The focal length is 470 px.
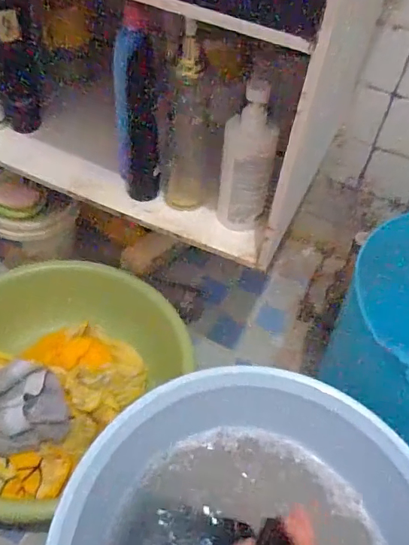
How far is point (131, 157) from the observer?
66.3cm

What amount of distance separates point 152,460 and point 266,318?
47.8 centimetres

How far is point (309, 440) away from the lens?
0.594 meters

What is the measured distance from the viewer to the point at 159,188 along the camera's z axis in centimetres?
68.4

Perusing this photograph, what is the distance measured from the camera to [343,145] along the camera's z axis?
0.946m

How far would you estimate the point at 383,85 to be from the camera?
83.2 cm

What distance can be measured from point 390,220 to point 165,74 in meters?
0.584

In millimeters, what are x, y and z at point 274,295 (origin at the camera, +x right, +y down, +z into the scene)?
(151, 48, 1007)

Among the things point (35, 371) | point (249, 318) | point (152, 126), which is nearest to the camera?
point (152, 126)

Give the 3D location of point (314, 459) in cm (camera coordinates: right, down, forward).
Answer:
(13.7, 23.2, 58.7)

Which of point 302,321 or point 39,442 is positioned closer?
point 39,442

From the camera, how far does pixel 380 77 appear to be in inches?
32.51

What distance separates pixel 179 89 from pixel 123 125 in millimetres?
93

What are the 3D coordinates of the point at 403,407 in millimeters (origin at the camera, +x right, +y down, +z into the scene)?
(391, 265, 923)

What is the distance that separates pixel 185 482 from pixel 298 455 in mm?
144

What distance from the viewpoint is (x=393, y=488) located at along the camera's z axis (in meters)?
0.537

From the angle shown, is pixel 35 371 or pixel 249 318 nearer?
pixel 35 371

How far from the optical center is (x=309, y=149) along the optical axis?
0.940m

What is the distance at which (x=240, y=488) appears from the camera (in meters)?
0.576

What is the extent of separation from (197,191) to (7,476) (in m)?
0.480

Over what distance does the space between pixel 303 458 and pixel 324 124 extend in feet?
2.049

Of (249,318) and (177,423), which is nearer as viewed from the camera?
(177,423)

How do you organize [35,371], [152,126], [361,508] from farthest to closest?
[35,371] > [152,126] > [361,508]
